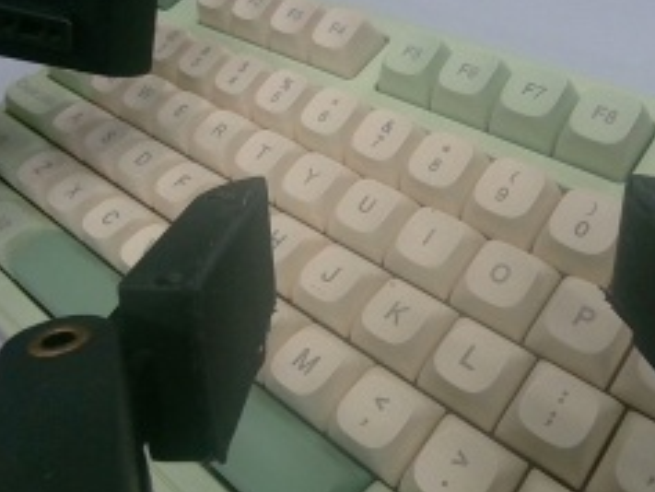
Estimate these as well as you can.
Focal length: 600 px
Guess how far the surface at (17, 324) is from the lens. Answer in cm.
It's 16.9 centimeters away.
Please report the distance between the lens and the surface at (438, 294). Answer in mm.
Close to 131 millimeters.
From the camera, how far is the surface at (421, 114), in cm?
Around 16.1 centimeters.
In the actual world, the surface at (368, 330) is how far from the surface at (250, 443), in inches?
It comes to 1.3 inches.
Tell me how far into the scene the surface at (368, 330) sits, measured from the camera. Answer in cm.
Depth: 12.7 centimeters.
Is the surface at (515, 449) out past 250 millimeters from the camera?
no
